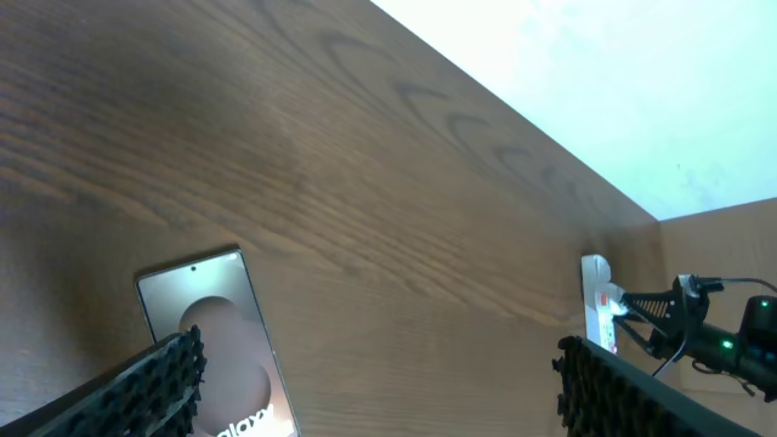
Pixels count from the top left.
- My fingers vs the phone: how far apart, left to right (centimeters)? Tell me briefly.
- 15.2 centimeters left, roughly.
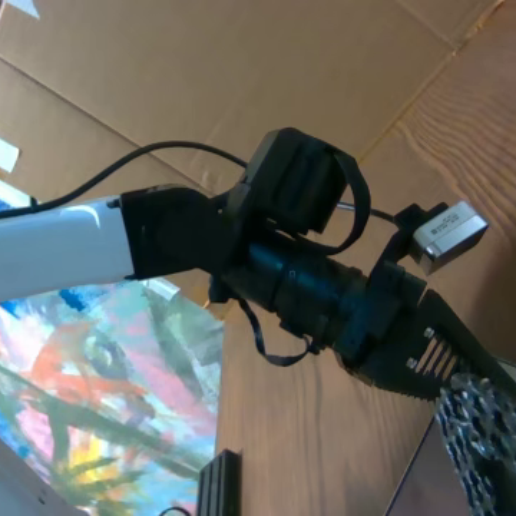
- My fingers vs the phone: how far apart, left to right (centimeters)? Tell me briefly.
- 16.2 centimeters right, roughly.
